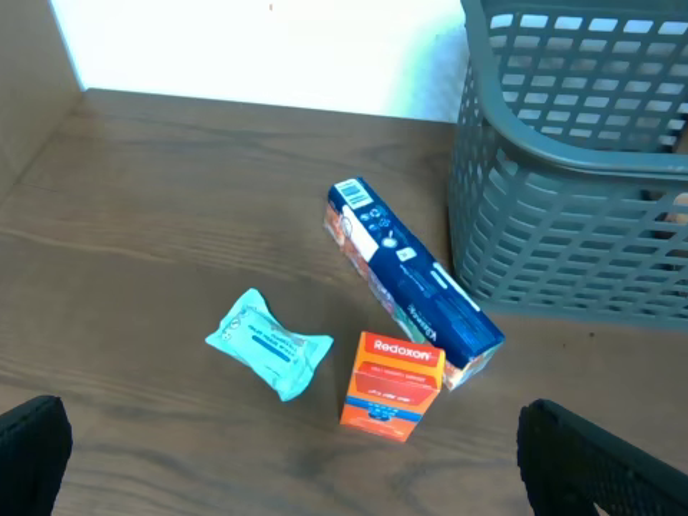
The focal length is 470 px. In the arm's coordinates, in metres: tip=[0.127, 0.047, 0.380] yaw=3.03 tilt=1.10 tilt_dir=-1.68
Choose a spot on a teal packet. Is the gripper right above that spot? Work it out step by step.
Teal packet: at (283, 353)
Where the gripper would land: below the image
Offset right in the image ≈ -0.010 m
Offset up in the image ≈ 0.182 m
Image right, in the arm's axes = (cos(yaw), sin(yaw)) = (cos(3.03), sin(3.03)) = (-0.994, 0.111)
Image up, in the arm's axes = (-sin(yaw), cos(yaw)) = (-0.111, -0.994)
Move = offset right · image right + offset up · image up = -0.010 · (-0.994, 0.111) + 0.182 · (-0.111, -0.994) = (-0.010, -0.182) m
Target = tip + move = (0.127, 0.047) + (-0.010, -0.182) = (0.117, -0.135) m
Length of the move = √((-0.010)² + (-0.182)²) = 0.182 m
Lined up (within 0.02 m)? 0.182 ≥ 0.02, so no
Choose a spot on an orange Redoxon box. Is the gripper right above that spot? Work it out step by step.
Orange Redoxon box: at (397, 373)
Where the gripper would land: below the image
Offset right in the image ≈ 0.083 m
Offset up in the image ≈ 0.116 m
Image right, in the arm's axes = (cos(yaw), sin(yaw)) = (cos(3.03), sin(3.03)) = (-0.994, 0.111)
Image up, in the arm's axes = (-sin(yaw), cos(yaw)) = (-0.111, -0.994)
Move = offset right · image right + offset up · image up = 0.083 · (-0.994, 0.111) + 0.116 · (-0.111, -0.994) = (-0.095, -0.106) m
Target = tip + move = (0.127, 0.047) + (-0.095, -0.106) = (0.032, -0.059) m
Length of the move = √((-0.095)² + (-0.106)²) = 0.142 m
Lined up (within 0.02 m)? 0.142 ≥ 0.02, so no
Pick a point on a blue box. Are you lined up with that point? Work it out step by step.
Blue box: at (420, 294)
Where the gripper would land: below the image
Offset right in the image ≈ 0.134 m
Offset up in the image ≈ 0.232 m
Image right, in the arm's axes = (cos(yaw), sin(yaw)) = (cos(3.03), sin(3.03)) = (-0.994, 0.111)
Image up, in the arm's axes = (-sin(yaw), cos(yaw)) = (-0.111, -0.994)
Move = offset right · image right + offset up · image up = 0.134 · (-0.994, 0.111) + 0.232 · (-0.111, -0.994) = (-0.159, -0.216) m
Target = tip + move = (0.127, 0.047) + (-0.159, -0.216) = (-0.032, -0.169) m
Length of the move = √((-0.159)² + (-0.216)²) = 0.268 m
Lined up (within 0.02 m)? 0.268 ≥ 0.02, so no
